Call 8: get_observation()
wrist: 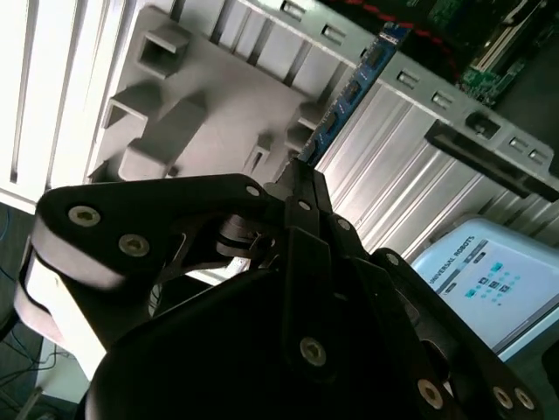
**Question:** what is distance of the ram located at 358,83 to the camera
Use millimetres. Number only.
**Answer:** 157

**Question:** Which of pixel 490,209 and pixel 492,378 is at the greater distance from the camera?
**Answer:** pixel 490,209

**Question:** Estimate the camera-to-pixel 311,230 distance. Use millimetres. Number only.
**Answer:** 111

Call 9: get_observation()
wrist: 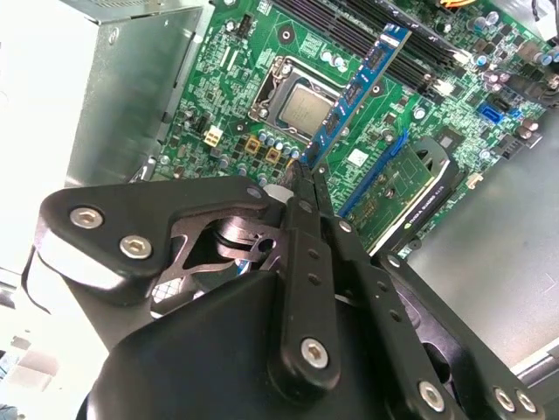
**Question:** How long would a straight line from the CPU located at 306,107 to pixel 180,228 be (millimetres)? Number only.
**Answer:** 187

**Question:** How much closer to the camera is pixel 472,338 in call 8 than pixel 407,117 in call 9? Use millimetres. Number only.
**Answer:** 162

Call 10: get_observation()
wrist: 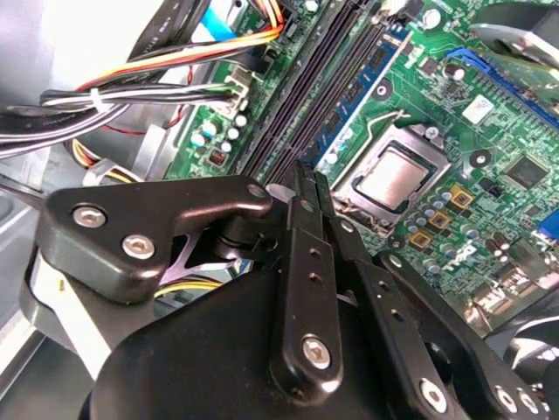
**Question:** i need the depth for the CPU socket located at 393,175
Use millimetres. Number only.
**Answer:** 204

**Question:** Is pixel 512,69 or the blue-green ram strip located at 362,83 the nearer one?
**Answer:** pixel 512,69

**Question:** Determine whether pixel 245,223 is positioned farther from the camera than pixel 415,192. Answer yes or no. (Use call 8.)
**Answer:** No

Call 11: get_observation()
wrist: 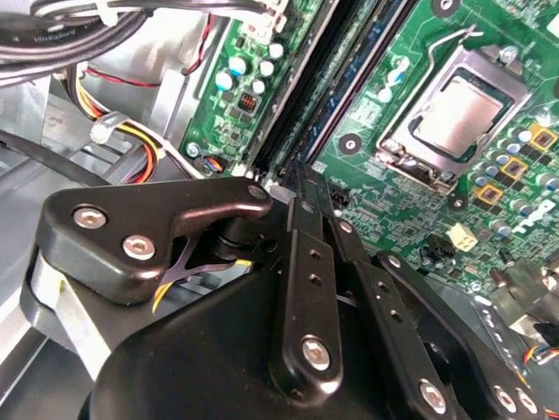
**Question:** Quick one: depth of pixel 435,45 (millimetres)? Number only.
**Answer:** 154

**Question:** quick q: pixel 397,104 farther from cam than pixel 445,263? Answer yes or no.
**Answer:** No

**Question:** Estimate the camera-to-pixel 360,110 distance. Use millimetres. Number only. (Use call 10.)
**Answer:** 191

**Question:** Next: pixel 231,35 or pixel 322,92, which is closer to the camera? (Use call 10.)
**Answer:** pixel 231,35

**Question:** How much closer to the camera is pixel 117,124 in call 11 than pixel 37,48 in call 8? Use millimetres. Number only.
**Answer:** 173

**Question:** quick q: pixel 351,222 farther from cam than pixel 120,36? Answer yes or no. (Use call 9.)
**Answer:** Yes

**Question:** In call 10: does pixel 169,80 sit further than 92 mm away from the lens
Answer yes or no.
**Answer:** Yes

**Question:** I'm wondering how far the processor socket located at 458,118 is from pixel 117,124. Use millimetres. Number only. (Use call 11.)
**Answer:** 164

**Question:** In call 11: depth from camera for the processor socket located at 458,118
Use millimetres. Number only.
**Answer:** 170

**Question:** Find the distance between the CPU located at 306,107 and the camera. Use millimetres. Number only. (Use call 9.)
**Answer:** 256

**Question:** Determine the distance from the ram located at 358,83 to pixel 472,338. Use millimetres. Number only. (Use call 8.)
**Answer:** 112

